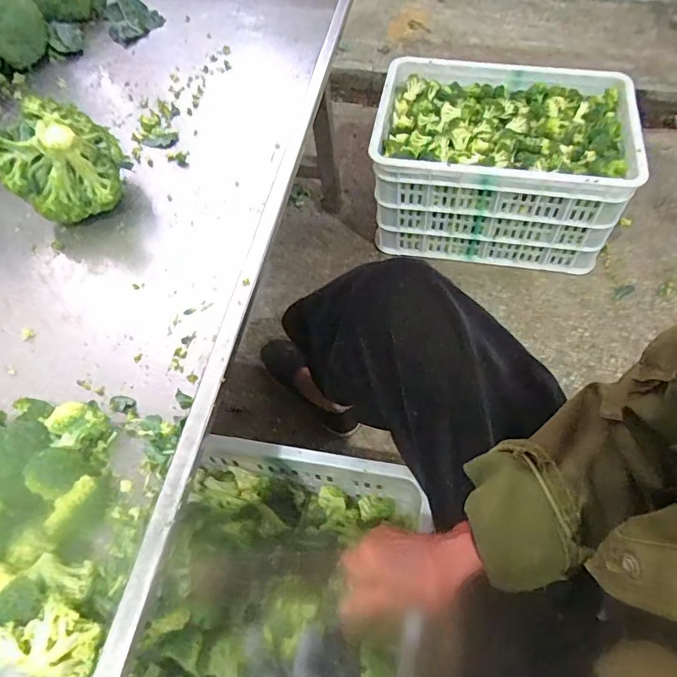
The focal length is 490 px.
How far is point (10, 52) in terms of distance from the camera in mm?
849

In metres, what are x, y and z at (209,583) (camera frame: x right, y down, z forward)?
(-0.160, 0.311, 0.637)

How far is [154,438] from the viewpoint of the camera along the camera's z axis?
21.23 inches

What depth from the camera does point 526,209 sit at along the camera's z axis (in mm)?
960

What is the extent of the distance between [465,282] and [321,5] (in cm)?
66.5

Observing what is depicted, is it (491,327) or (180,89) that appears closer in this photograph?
(491,327)

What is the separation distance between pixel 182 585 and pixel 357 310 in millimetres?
410

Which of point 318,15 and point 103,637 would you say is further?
point 318,15

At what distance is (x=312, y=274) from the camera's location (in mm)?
1168

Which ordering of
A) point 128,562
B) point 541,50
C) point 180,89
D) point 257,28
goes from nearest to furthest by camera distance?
point 128,562
point 180,89
point 257,28
point 541,50

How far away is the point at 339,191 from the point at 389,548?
3.250 ft

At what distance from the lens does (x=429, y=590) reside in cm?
40.8

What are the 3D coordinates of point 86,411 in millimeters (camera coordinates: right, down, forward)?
(-250, 74, 517)

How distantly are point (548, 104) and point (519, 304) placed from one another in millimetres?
430

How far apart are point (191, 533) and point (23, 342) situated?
0.314m

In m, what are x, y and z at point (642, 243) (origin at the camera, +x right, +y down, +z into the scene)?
(0.704, -0.219, 1.074)

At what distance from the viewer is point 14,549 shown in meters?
0.466

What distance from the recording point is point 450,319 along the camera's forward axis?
0.489 m

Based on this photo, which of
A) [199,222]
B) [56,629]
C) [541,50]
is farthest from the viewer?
[541,50]

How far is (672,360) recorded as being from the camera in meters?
0.320

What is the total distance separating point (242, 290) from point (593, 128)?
2.796 ft

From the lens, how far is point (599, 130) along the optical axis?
0.975 metres

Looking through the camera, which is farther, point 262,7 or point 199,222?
point 262,7
